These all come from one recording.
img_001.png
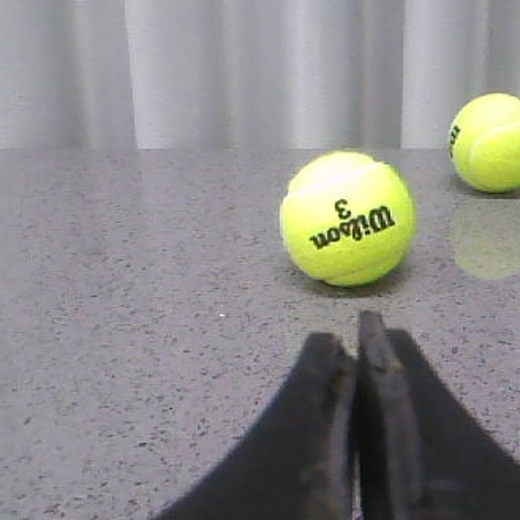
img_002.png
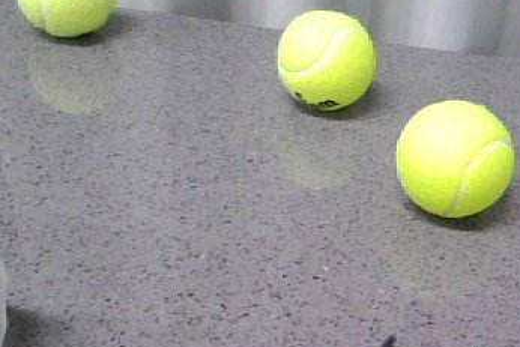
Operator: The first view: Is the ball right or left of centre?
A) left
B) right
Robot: B
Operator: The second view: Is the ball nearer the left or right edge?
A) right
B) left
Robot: A
